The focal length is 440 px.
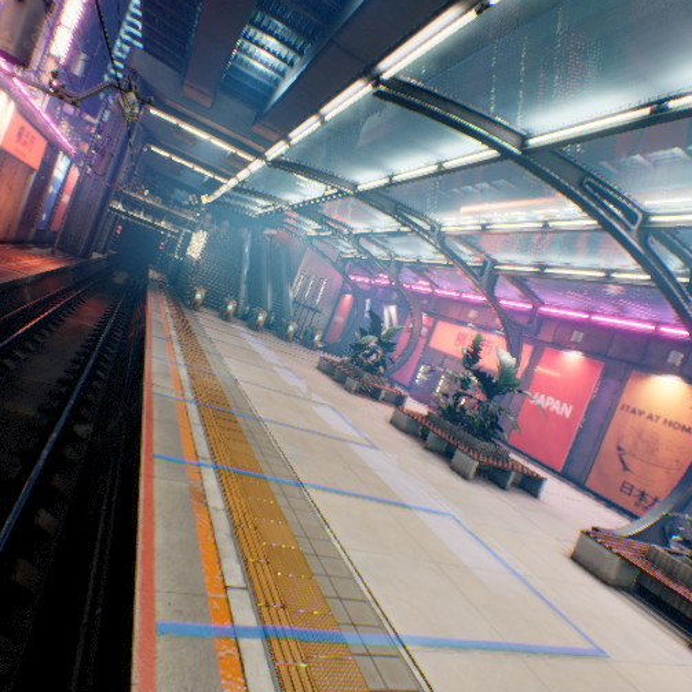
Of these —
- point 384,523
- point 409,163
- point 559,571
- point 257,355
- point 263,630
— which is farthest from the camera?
point 409,163

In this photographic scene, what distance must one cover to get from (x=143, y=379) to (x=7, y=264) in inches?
453

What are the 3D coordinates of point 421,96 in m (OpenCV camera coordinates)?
(1.23, -4.15, 7.22)

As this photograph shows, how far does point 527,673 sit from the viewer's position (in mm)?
4925

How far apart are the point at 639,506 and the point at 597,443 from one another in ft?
7.63

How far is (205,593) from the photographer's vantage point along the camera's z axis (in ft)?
13.3

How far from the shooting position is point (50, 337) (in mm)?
13501

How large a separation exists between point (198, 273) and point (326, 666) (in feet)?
103

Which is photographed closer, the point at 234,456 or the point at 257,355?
the point at 234,456

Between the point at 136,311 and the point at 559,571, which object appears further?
the point at 136,311

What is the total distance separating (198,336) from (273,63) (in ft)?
60.8

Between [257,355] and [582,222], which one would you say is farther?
[257,355]

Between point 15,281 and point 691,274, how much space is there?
19.8 m

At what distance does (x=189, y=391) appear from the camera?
9634 mm

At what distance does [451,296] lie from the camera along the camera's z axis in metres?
24.0

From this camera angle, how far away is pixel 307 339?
29.4 meters

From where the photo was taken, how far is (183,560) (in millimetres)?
4326

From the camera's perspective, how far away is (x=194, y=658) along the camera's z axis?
3.36 m

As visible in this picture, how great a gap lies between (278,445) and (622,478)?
41.0ft

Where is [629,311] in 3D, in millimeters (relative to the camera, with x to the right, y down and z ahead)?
(10155, -1308, 16879)

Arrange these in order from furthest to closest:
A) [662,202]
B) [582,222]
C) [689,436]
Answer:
[662,202]
[689,436]
[582,222]

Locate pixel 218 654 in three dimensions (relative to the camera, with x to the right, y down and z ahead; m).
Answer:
(-1.01, 2.38, 3.49)

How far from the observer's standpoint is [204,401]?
938 centimetres
